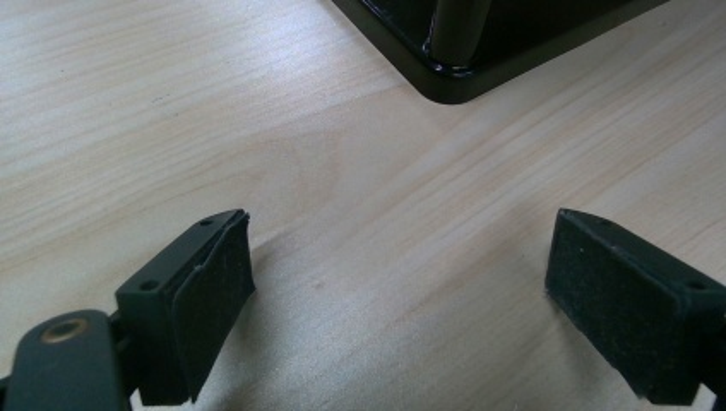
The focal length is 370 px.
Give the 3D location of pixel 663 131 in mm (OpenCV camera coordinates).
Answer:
(105, -26, 129)

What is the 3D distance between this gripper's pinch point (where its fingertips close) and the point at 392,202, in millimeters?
9

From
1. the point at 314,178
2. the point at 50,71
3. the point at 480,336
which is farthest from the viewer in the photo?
the point at 50,71

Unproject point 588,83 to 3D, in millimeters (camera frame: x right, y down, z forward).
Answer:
(85, -46, 139)

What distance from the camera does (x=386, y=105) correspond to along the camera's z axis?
13.4 centimetres

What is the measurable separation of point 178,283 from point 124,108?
0.326 ft

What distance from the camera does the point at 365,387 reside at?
0.299ft

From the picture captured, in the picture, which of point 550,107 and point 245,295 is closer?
point 245,295

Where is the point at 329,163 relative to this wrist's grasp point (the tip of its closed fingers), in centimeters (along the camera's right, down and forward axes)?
(-2.1, -2.1, 0.8)

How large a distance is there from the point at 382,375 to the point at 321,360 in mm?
16

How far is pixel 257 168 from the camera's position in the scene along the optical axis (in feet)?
0.397

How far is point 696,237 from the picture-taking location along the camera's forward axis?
10.9 cm

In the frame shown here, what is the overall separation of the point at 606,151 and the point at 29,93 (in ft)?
0.676

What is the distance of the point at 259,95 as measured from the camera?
0.136 m

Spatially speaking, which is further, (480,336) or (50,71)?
(50,71)

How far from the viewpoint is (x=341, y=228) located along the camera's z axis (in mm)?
111

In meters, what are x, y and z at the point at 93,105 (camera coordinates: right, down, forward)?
(-0.097, -0.036, 0.133)

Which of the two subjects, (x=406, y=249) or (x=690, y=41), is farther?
(x=690, y=41)

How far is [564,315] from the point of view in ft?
0.327

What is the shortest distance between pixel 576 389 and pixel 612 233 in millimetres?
44

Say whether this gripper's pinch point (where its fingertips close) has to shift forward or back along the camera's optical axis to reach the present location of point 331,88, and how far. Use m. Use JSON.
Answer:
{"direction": "forward", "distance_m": 0.024}

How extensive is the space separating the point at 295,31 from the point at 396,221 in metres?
0.094

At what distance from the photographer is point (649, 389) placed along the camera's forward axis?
0.061m

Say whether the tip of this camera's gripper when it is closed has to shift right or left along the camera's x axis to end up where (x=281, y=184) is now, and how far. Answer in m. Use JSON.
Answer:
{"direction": "left", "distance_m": 0.036}

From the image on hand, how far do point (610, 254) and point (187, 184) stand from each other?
11.4cm

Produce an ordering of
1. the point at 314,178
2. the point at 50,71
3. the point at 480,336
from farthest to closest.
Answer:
1. the point at 50,71
2. the point at 314,178
3. the point at 480,336

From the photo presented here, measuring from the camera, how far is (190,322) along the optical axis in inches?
2.59
